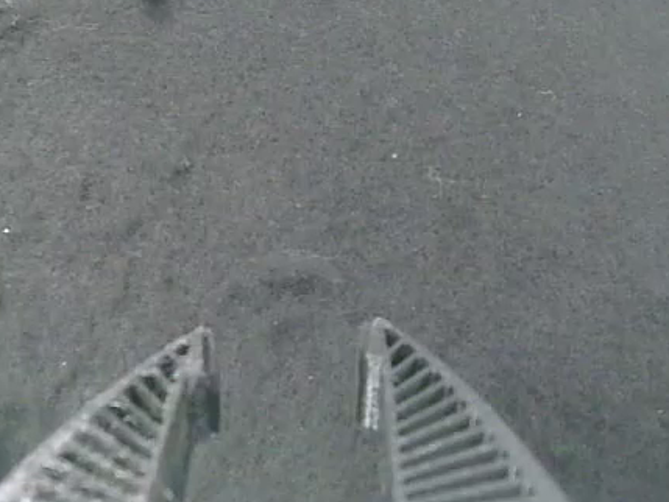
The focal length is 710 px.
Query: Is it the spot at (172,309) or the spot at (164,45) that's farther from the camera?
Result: the spot at (164,45)
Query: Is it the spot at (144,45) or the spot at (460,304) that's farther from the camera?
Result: the spot at (144,45)
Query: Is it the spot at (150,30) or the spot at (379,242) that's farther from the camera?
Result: the spot at (150,30)
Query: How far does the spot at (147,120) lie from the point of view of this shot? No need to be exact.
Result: approximately 227 millimeters
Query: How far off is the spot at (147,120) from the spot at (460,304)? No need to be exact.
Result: approximately 115 millimeters
